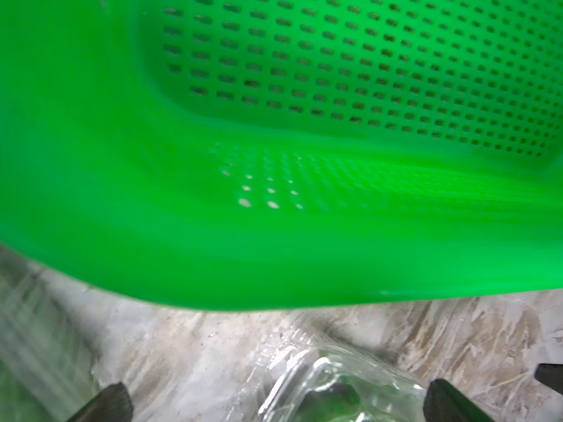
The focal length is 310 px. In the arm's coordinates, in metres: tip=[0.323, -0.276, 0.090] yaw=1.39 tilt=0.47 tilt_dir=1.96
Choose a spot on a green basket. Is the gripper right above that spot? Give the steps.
Green basket: pixel (234, 124)
Where the gripper would land: (225, 293)
Offset right in the picture ≈ 0.007 m
Offset up in the picture ≈ 0.080 m
Picture right, in the arm's axes = (cos(yaw), sin(yaw)) = (cos(1.39), sin(1.39)) = (0.180, 0.984)
Picture up, in the arm's axes = (-sin(yaw), cos(yaw)) = (-0.984, 0.180)
Move = offset right × picture right + offset up × picture up = 0.007 × (0.180, 0.984) + 0.080 × (-0.984, 0.180) = (-0.077, 0.021) m
Target = tip + move = (0.323, -0.276) + (-0.077, 0.021) = (0.246, -0.255) m
Length of the move = √((-0.077)² + 0.021²) = 0.080 m
Lined up (within 0.02 m)? 0.080 ≥ 0.02, so no
